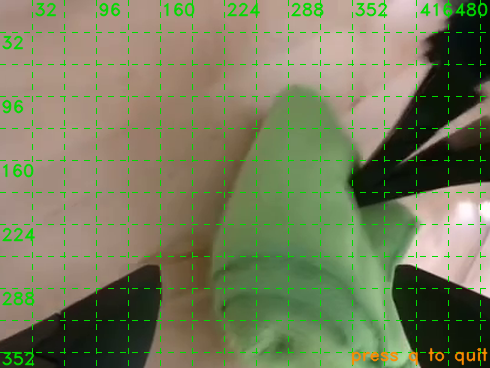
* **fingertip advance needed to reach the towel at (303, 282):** 2 centimeters
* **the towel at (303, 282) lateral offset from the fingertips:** Right: 1 centimeter
